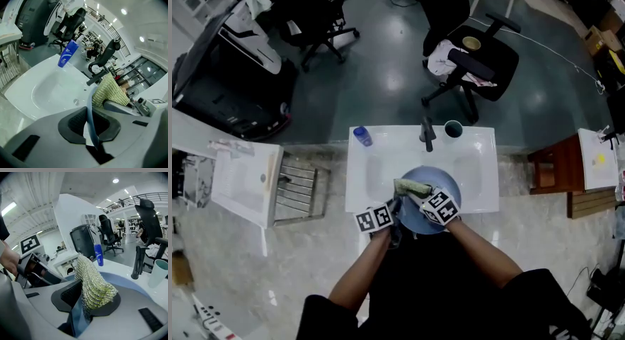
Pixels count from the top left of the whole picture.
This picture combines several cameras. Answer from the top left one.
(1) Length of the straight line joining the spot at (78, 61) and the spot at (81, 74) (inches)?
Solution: 57.6 inches
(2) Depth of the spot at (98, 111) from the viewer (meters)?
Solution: 0.084 meters
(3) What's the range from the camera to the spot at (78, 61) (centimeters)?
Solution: 167.3 centimeters
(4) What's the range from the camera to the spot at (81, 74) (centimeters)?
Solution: 42.0 centimeters
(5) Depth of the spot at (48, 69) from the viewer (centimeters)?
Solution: 24.4 centimeters
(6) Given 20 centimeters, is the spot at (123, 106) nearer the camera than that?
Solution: Yes
